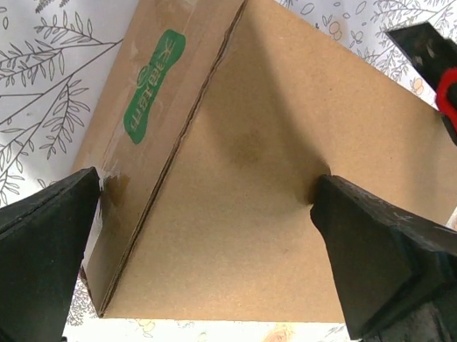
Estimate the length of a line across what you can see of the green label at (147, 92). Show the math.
Physical span ≈ 4.3 cm
Endpoints: (128, 134), (175, 31)
Span in pixels = √((175 - 128)² + (134 - 31)²) = 113 px
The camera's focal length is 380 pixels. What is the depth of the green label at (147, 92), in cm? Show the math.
Depth = focal length × physical span / span in pixels = 380 × 4.3 / 113 = 14.5 cm
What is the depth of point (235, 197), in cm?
13.0
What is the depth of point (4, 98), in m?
0.174
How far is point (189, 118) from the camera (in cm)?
11.5
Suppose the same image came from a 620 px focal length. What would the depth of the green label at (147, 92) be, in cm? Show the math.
Depth = focal length × physical span / span in pixels = 620 × 4.3 / 113 = 23.6 cm
